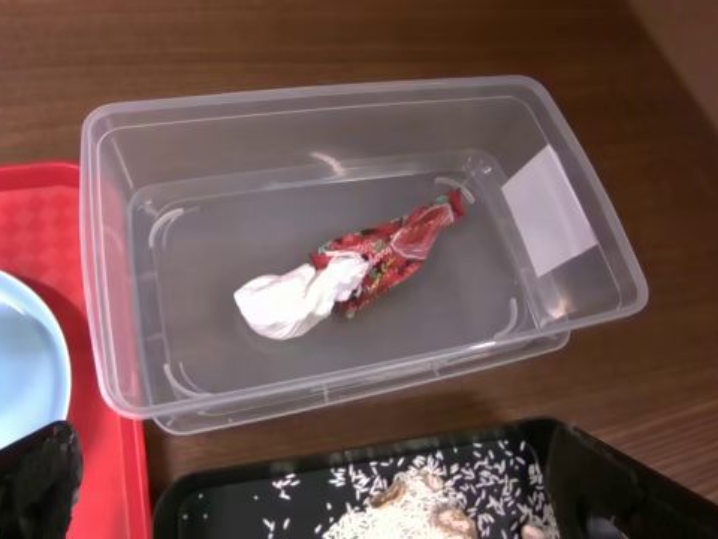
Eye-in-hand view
(1) Find the real distance, not the image one, between the surface at (x=385, y=277) and the surface at (x=705, y=277). Answer in cm.
Solution: 30.8
(2) Find the real distance, not the image one, between the surface at (x=214, y=56) and the surface at (x=311, y=473). Answer in cm.
Solution: 36.9
(3) Find the real distance, not the image one, between the surface at (x=99, y=138) and the surface at (x=545, y=413). Answer in cm.
Solution: 35.7
(4) How far back from the lens is the surface at (x=385, y=277) (cm)?
Solution: 36.9
